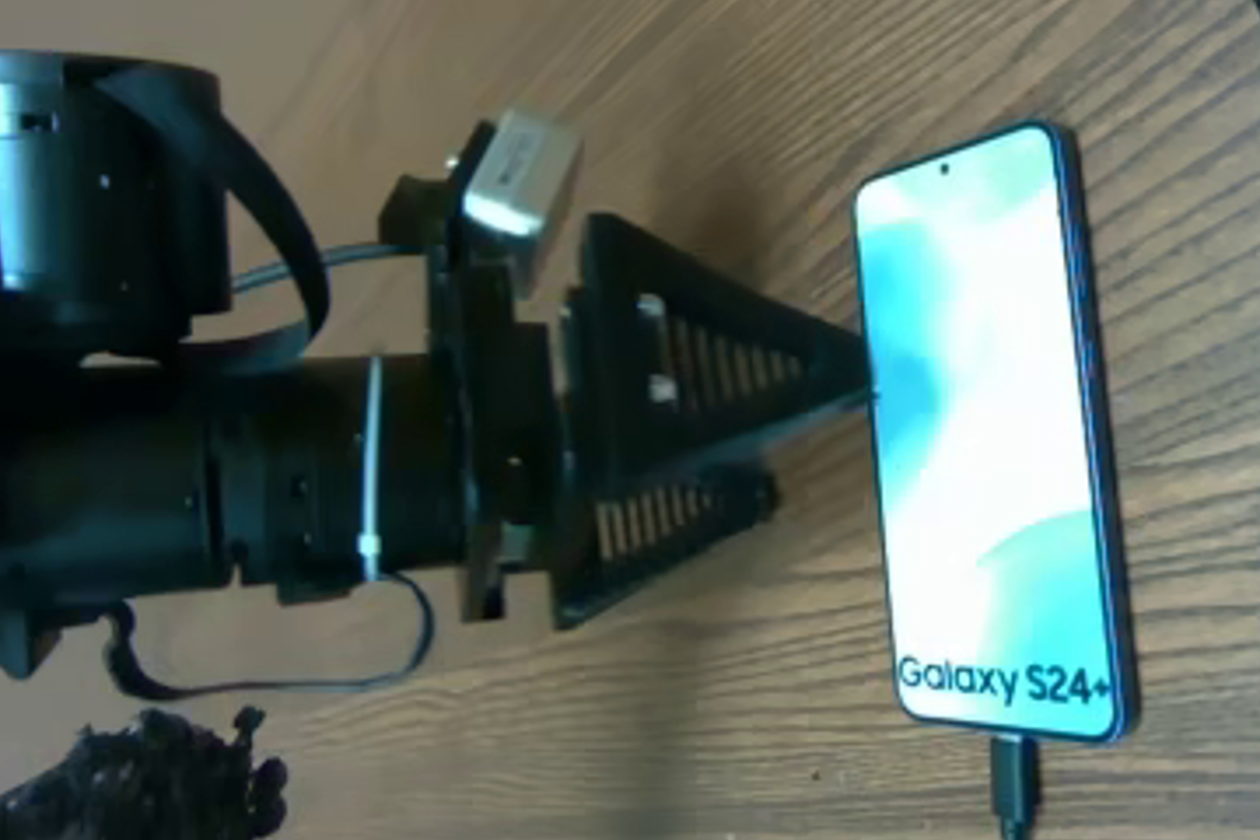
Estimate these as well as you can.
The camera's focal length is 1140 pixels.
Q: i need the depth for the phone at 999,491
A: 0.302 m.
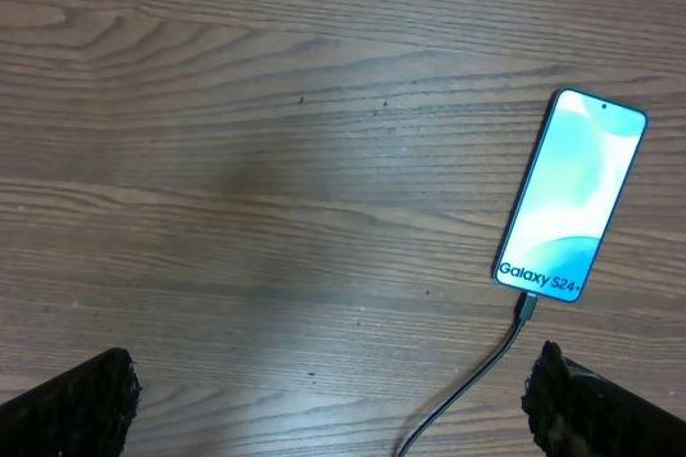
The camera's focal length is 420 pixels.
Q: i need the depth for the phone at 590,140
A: 0.315 m.
